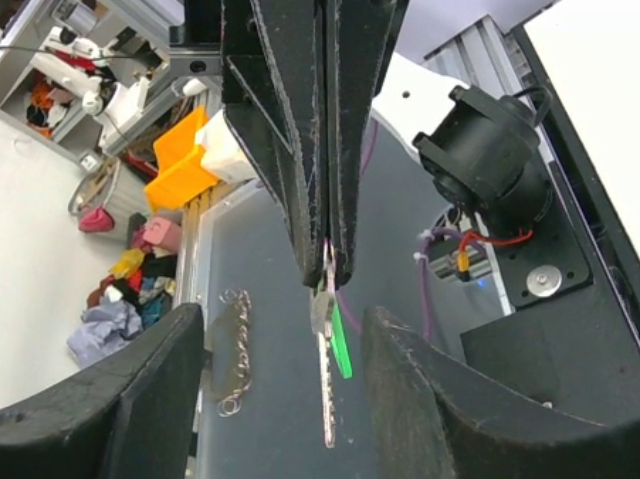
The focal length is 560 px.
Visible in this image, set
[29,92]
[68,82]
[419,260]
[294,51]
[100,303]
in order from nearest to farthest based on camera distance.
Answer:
[294,51] < [419,260] < [68,82] < [100,303] < [29,92]

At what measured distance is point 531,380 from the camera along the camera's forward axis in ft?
1.515

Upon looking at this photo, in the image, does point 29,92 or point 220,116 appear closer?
point 220,116

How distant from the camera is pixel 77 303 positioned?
8.179 ft

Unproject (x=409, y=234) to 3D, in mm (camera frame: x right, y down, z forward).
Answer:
(99, -6, 627)

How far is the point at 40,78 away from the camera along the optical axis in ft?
8.902

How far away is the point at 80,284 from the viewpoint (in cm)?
255.2

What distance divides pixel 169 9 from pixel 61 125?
2376 mm

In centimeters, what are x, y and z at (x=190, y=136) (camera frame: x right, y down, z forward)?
(-22.7, -18.0, 97.2)

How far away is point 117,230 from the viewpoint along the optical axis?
2767mm

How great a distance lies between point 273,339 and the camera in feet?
2.267

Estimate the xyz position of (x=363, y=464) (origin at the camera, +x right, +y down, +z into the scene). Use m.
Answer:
(0.041, 0.212, 0.527)

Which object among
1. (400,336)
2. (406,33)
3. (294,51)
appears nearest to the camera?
(400,336)

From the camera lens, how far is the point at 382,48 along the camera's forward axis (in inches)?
5.86

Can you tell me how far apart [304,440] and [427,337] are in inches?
6.79

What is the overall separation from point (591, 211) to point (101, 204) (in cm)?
249.2

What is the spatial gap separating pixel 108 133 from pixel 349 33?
1347 mm

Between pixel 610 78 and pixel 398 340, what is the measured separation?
536 millimetres

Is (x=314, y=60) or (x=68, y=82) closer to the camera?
(x=314, y=60)

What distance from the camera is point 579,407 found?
42.9 centimetres

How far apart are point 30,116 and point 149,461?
307.7 cm

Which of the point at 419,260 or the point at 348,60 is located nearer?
the point at 348,60

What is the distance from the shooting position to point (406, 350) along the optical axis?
10.7cm
